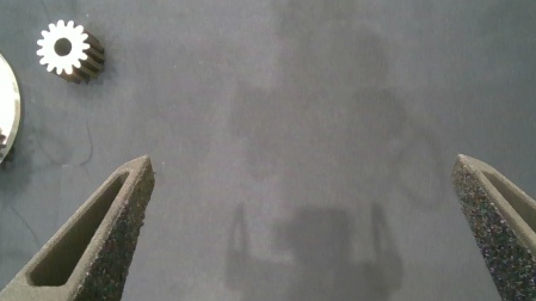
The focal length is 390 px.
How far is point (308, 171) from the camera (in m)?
0.300
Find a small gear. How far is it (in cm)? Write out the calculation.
Pixel: (72, 51)
Edge pixels: (60, 75), (83, 29)
Size in pixels = √((83 − 60)² + (75 − 29)²) = 51 px
Actual size ≈ 3.9 cm
Distance from the camera = focal length × actual size / size in pixels = 390 × 3.9 / 51 = 29.8 cm
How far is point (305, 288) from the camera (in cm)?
29.6
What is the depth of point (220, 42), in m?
0.311
